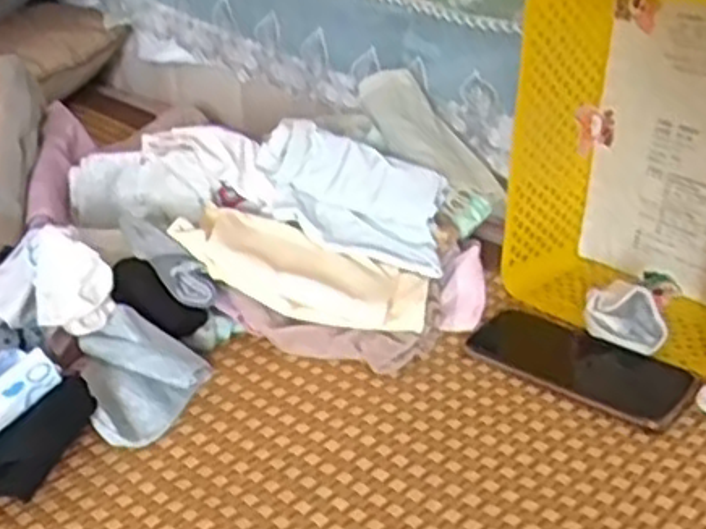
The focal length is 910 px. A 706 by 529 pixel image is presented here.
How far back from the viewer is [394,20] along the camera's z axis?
0.956m

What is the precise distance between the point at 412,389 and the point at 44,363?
0.892 feet

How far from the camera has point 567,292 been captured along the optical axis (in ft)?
2.718

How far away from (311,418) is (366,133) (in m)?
0.357

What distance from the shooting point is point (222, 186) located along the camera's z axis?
0.798m

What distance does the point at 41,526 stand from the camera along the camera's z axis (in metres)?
0.564

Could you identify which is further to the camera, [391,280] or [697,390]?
[391,280]

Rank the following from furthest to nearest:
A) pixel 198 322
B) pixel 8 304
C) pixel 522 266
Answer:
pixel 522 266 → pixel 198 322 → pixel 8 304

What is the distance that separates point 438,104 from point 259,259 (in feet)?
1.081

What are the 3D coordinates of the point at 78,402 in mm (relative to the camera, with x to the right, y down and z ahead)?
(-191, 96, 619)

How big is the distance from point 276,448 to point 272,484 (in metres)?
0.037

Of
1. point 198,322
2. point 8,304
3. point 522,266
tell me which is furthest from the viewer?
point 522,266

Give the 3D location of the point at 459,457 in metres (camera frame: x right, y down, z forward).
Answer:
(0.073, 0.133, 0.630)

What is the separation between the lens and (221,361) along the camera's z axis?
0.730 m

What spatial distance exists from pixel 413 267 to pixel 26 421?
1.101 ft

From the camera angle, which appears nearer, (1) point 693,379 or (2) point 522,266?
(1) point 693,379

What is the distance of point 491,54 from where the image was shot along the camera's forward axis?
892mm

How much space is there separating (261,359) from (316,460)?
0.129m

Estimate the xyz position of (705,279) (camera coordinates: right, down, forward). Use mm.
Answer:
(301, 13, 793)

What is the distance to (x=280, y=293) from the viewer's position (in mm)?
740

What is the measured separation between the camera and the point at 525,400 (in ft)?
2.250

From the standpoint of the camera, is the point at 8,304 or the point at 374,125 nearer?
the point at 8,304

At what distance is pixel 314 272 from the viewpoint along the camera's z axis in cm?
75.0
